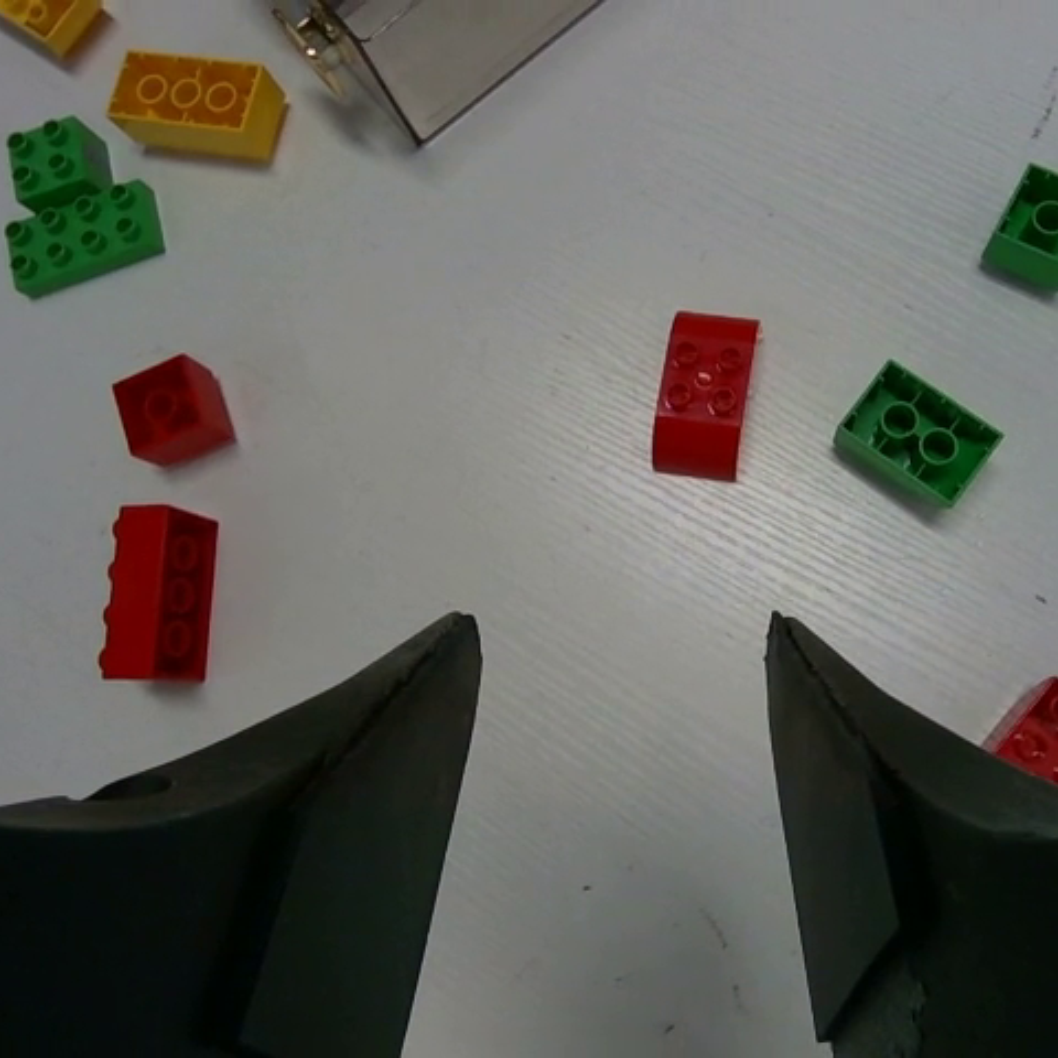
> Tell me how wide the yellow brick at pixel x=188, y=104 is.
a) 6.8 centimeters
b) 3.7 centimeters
b
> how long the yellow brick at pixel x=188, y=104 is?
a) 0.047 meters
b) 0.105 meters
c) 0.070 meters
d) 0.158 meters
c
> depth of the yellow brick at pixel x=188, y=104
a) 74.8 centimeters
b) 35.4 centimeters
b
